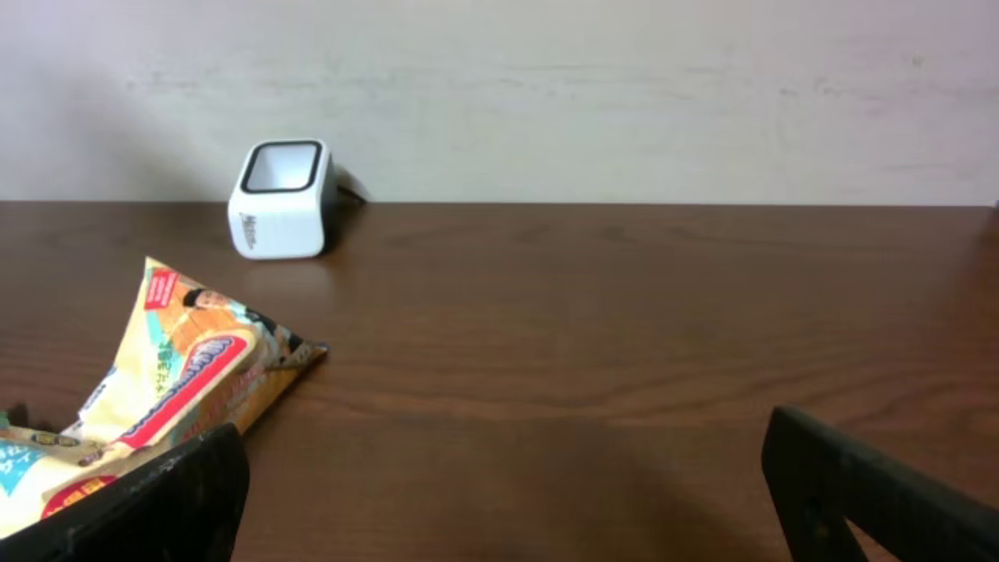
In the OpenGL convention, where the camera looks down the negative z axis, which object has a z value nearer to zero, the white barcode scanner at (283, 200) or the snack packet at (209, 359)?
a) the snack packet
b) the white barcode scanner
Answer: a
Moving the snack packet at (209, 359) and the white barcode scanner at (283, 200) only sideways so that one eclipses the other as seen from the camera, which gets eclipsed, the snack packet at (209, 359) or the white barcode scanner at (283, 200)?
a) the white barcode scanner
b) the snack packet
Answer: a
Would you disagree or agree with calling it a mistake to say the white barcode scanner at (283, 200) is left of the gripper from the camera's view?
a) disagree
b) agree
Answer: a
